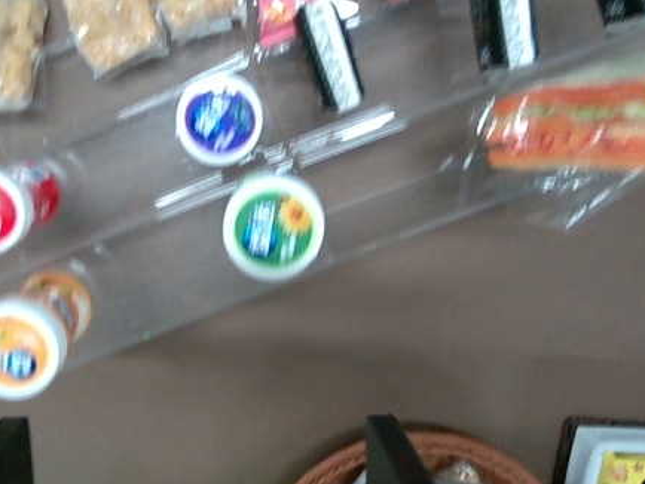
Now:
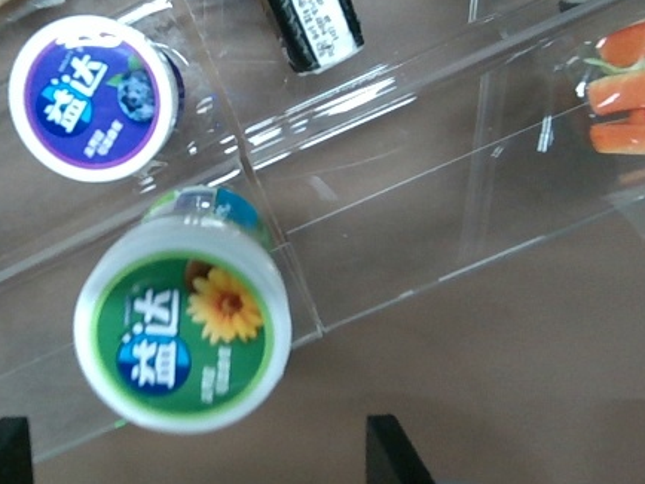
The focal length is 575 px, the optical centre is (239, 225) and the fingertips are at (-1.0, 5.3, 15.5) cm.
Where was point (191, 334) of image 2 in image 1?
[278, 229]
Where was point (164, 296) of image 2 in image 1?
[267, 210]
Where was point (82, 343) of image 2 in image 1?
[227, 233]
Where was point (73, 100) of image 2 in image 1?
[209, 119]
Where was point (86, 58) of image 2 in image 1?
[219, 98]
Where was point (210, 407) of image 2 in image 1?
[283, 263]
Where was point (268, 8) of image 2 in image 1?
[312, 74]
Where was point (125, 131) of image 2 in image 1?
[235, 138]
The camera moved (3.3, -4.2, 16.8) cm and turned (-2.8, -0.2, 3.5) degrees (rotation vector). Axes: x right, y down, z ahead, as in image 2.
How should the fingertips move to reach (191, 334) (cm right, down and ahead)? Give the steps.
In image 1: (278, 229)
Lens distortion: small
Corrected for the turn = (278, 229) rotated by (2.8, 0.2, -3.5) degrees = (279, 198)
Parallax in y = 198 - 334 = -136 px
Pixels from centre = 198 - 225 = -27 px
Depth = (focal length * move down - pixels from centre * move ahead) / parallax = (575 * (-4.2) - (-27) * 16.8) / (-136) = (-2415 - (-453.6)) / (-136) = -1961.4 / (-136) = 14.4 cm
Right of the camera = (x - centre x) * depth / focal length = (191 - 239) * 14.4 / 575 = -1.2 cm
Down from the camera = (y - centre y) * depth / focal length = (334 - 225) * 14.4 / 575 = 2.7 cm
From the fingertips = (right, down, depth) - fingertips = (-1.2, 2.7, 14.4) - (-1.0, 5.3, 15.5) = (-0.2, -2.6, -1.1) cm
Would closing now pinch that exact spot? no
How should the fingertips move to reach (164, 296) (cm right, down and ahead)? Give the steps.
In image 1: (267, 210)
Lens distortion: small
Corrected for the turn = (267, 210) rotated by (2.8, 0.2, -3.5) degrees = (267, 180)
Parallax in y = 180 - 296 = -116 px
Pixels from centre = 180 - 225 = -45 px
Depth = (focal length * move down - pixels from centre * move ahead) / parallax = (575 * (-4.2) - (-45) * 16.8) / (-116) = (-2415 - (-756)) / (-116) = -1659 / (-116) = 14.3 cm
Right of the camera = (x - centre x) * depth / focal length = (164 - 239) * 14.3 / 575 = -1.9 cm
Down from the camera = (y - centre y) * depth / focal length = (296 - 225) * 14.3 / 575 = 1.8 cm
From the fingertips = (right, down, depth) - fingertips = (-1.9, 1.8, 14.3) - (-1.0, 5.3, 15.5) = (-0.9, -3.5, -1.2) cm
Would closing now pinch that exact spot? no
